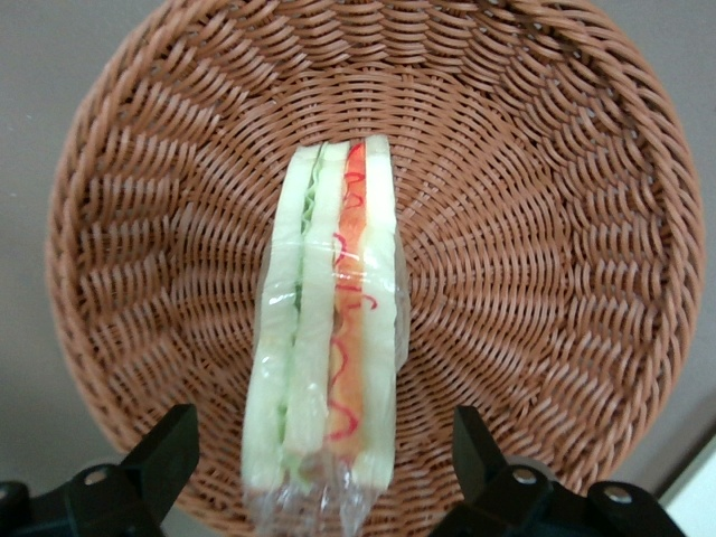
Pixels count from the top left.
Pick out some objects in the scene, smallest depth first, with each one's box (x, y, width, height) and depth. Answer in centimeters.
wrapped sandwich: [242, 135, 166, 400], 14.4 cm
brown wicker basket: [48, 0, 656, 536], 22.8 cm

